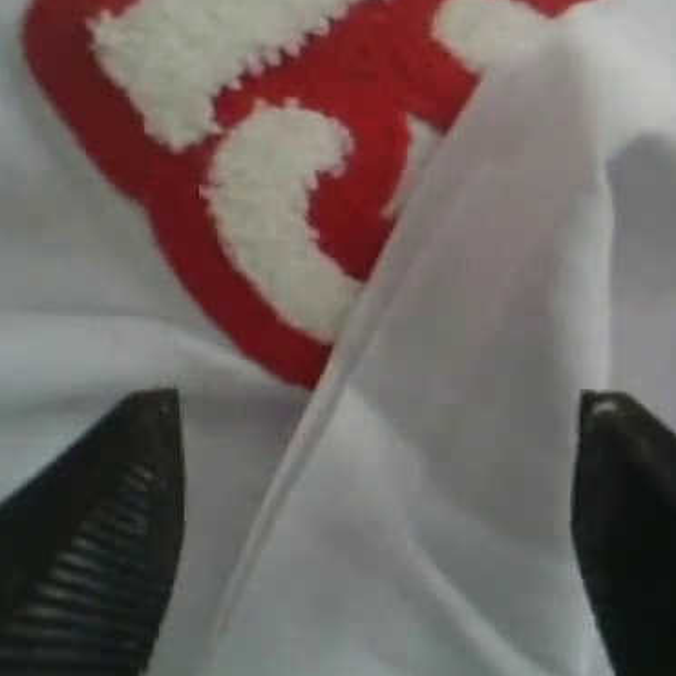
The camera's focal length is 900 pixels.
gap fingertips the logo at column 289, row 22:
67 mm
